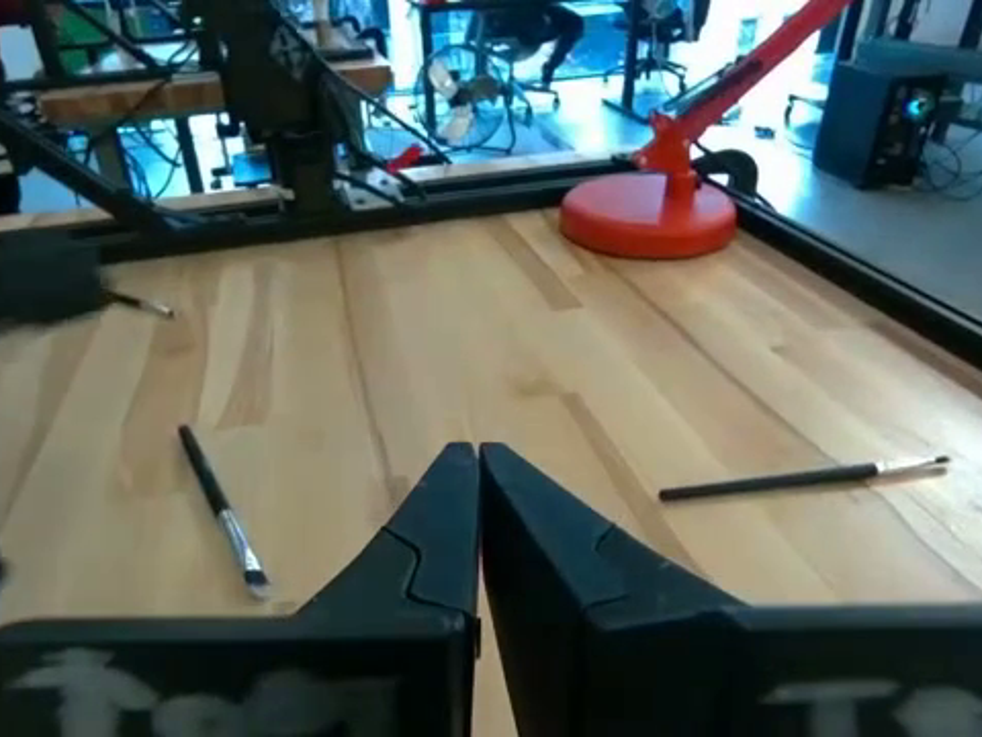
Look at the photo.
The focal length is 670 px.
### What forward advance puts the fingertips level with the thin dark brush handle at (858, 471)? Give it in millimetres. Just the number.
181

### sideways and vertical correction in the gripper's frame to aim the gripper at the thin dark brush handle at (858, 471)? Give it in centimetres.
19.6 right, then 10.3 down

